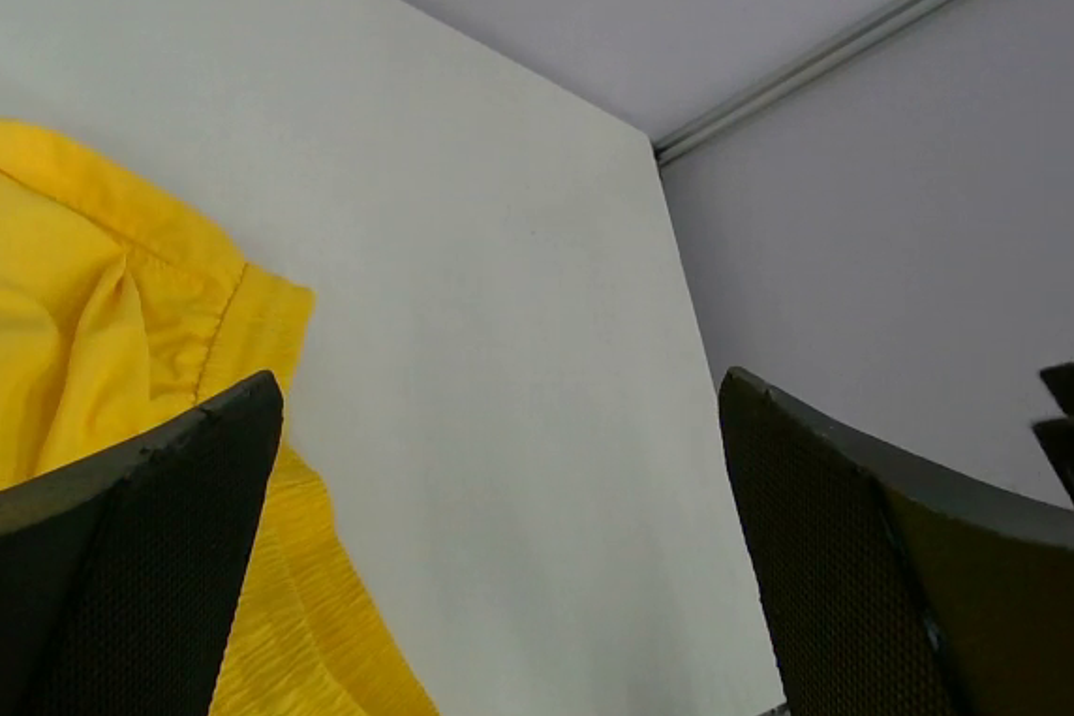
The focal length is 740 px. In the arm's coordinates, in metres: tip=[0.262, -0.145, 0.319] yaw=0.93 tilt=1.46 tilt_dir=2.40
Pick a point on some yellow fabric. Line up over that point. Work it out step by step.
Yellow fabric: pixel (76, 305)
Spot straight below the gripper: (50, 579)
Error right in the image ≈ -0.029 m, after correcting for the viewing angle (in raw pixels, the point is right of the landing spot)
Error up in the image ≈ 0.131 m
Image right, in the arm's axes = (cos(yaw), sin(yaw)) = (cos(0.93), sin(0.93)) = (0.598, 0.802)
Image up, in the arm's axes = (-sin(yaw), cos(yaw)) = (-0.802, 0.598)
Move = error right × image right + error up × image up = -0.029 × (0.598, 0.802) + 0.131 × (-0.802, 0.598) = (-0.122, 0.055) m
Target = tip + move = (0.262, -0.145) + (-0.122, 0.055) = (0.140, -0.090) m
Distance to move = √((-0.122)² + 0.055²) = 0.134 m
Already lined up (within 0.02 m)? 0.134 ≥ 0.02, so no
